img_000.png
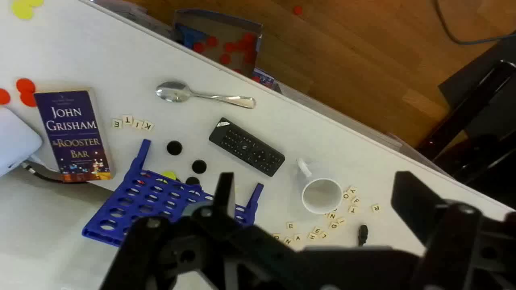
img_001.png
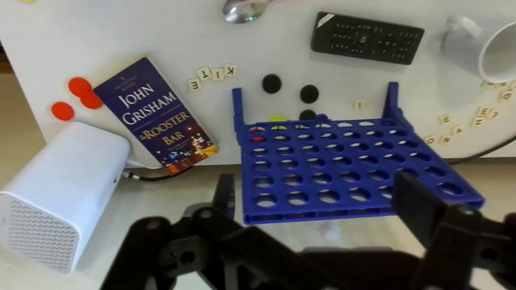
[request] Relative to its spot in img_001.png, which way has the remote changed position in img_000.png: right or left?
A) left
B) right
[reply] A
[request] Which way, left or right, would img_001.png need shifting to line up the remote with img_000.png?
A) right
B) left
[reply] B
